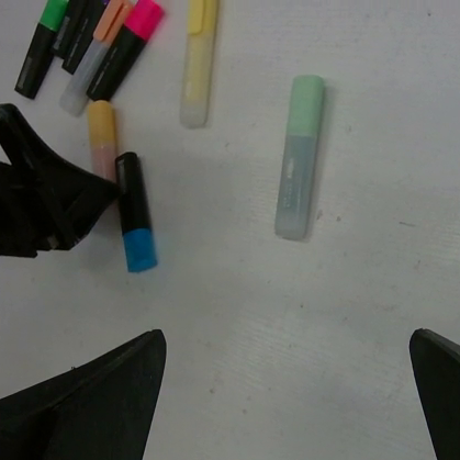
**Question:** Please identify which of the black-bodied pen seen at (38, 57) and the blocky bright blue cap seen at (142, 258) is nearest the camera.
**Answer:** Of the black-bodied pen seen at (38, 57) and the blocky bright blue cap seen at (142, 258), the shallower in depth is the blocky bright blue cap.

